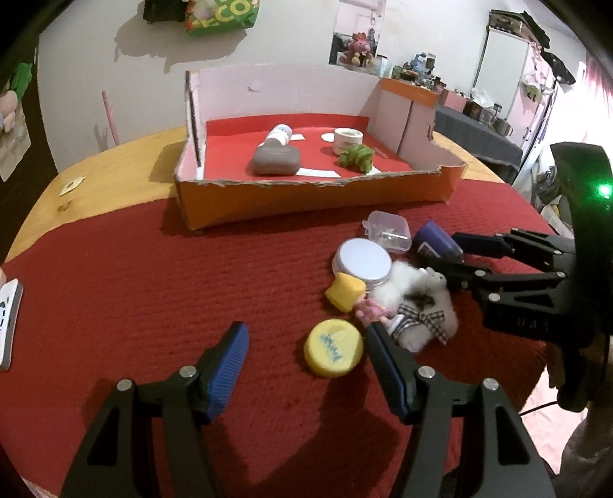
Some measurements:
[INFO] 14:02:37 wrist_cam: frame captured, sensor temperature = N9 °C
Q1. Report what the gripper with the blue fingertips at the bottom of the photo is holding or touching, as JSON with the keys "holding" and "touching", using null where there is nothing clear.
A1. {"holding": null, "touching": "round yellow object"}

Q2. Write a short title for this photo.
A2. Two robot grippers at a cluttered table

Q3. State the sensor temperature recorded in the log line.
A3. The recorded sensor temperature is N9 °C.

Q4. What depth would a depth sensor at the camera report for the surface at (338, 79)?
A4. 0.269 m

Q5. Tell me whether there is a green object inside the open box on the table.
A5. Yes, there is a green object inside the open box.

